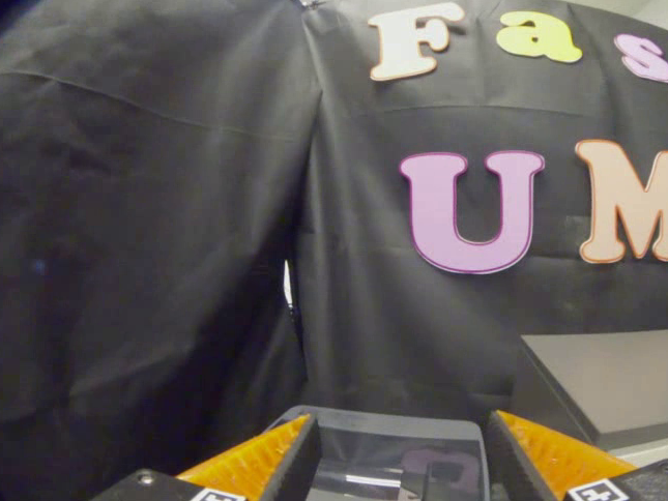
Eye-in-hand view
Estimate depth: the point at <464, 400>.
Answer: About 49.7 cm.
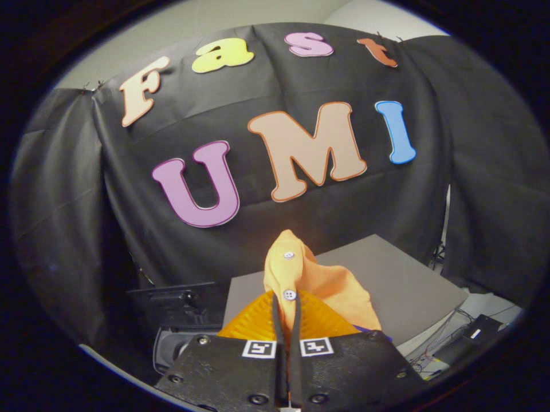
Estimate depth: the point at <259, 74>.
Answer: About 49.0 cm.
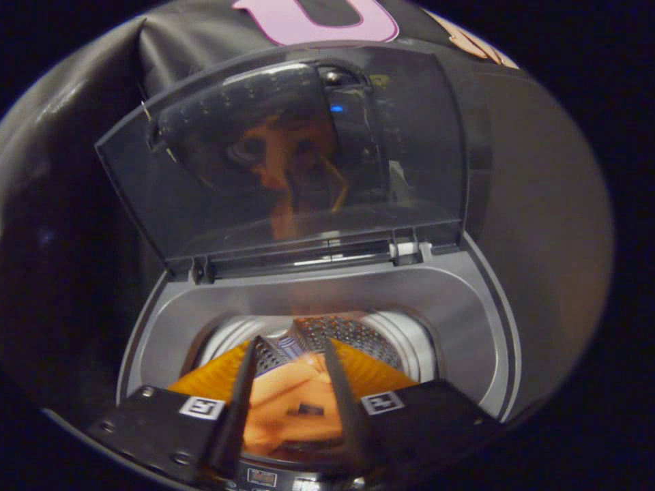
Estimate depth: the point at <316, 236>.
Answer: About 21.7 cm.
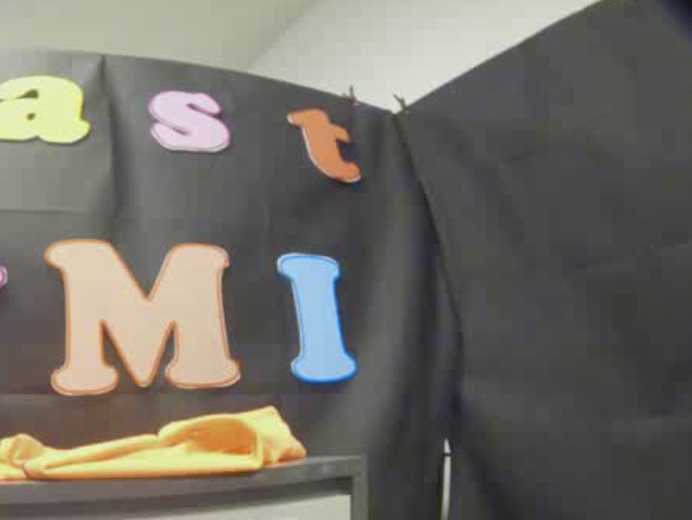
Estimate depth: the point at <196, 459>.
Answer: About 33.2 cm.
